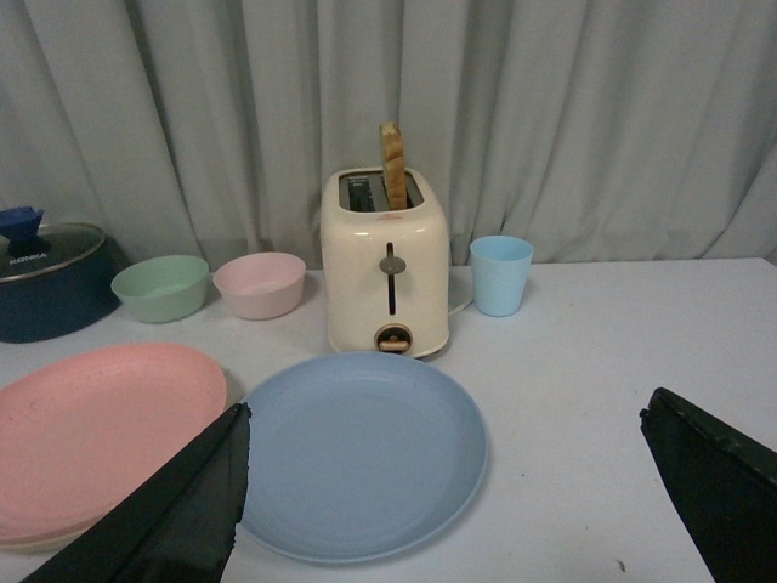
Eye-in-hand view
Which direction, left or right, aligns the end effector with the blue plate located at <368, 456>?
left
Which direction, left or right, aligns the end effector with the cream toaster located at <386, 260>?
left
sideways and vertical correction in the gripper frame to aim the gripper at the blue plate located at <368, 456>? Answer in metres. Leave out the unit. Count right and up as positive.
[-0.027, -0.260]
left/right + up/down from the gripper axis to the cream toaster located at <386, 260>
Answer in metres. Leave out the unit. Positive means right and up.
[-0.012, -0.124]
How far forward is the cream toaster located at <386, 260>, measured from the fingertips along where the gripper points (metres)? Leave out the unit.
0.327
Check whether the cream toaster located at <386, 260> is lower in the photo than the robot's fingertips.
no
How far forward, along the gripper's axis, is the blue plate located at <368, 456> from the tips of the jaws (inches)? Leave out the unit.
8.6
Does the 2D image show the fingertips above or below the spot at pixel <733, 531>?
above
